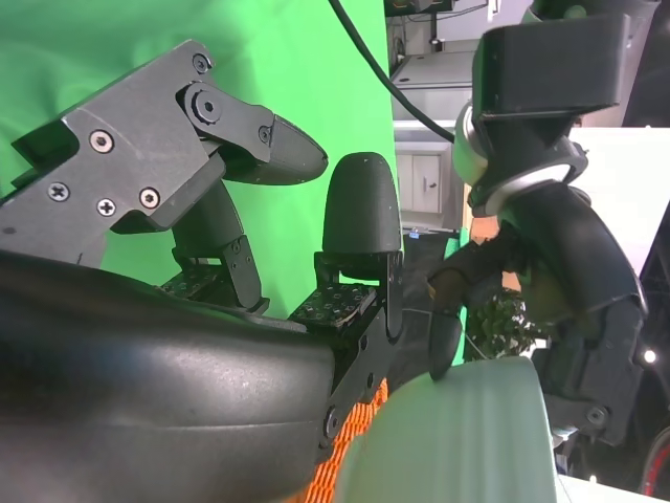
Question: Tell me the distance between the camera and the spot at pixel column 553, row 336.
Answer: Approx. 229 millimeters.

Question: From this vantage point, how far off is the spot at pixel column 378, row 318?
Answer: Approx. 143 millimeters.

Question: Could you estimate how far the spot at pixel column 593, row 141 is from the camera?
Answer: Approx. 2139 millimeters.

